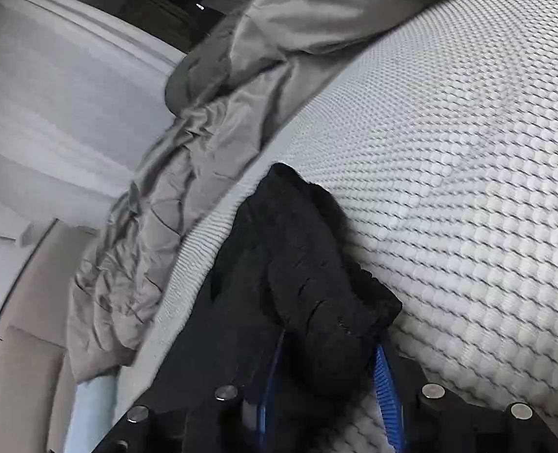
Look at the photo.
Compute the depth of the surface at column 483, row 185 in camera coordinates.
14.3 cm

Give the depth of the surface at column 546, row 135 relative to the camera.
11.7 cm

Checking: how far is the surface at column 143, row 38 from my camera right now?
126.7 cm

Could you estimate how far the surface at column 101, row 242 is from the camera?
95.4 cm

Of the surface at column 106, row 314 and the surface at column 157, row 337, which is a longer way from the camera?
the surface at column 106, row 314

What distance is the surface at column 277, row 83 from the camera at?
48.2 cm

Between the surface at column 143, row 38 and the surface at column 277, row 83, what's the distance?
132.8 cm

